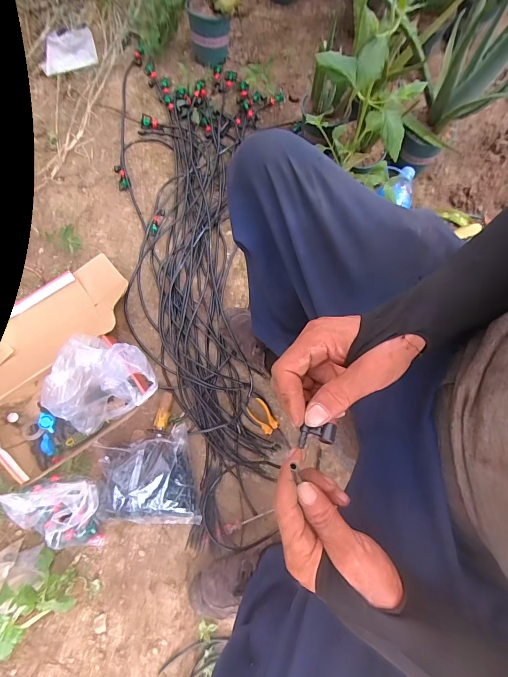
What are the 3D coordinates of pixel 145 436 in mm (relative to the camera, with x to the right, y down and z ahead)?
(-238, 214, 748)

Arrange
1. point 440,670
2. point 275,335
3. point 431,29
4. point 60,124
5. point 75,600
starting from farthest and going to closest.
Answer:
point 60,124 → point 431,29 → point 75,600 → point 275,335 → point 440,670

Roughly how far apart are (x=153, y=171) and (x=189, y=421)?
0.656 m

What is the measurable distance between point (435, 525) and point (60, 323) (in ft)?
2.638

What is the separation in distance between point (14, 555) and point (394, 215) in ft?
2.996

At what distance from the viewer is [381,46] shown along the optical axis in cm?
47.9

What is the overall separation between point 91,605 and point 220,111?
3.941 ft

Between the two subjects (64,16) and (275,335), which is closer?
(275,335)

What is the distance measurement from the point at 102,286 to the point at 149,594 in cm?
66.9

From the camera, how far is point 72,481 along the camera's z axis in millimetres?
705

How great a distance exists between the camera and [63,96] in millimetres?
956

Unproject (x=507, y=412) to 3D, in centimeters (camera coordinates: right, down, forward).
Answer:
(19.4, 5.6, 26.1)

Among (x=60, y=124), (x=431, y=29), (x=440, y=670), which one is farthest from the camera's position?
(x=60, y=124)

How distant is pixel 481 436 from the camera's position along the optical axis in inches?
10.83

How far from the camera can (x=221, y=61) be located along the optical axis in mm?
935

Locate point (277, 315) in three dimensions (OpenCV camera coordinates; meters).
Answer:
(0.039, -0.037, 0.560)

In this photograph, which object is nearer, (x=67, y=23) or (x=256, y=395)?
(x=256, y=395)

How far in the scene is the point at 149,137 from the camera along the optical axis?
0.926 meters

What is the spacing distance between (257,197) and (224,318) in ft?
1.315

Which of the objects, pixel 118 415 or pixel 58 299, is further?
pixel 58 299

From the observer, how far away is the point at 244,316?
76.2 centimetres

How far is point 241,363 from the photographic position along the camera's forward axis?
78.0cm

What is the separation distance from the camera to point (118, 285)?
80.4 cm
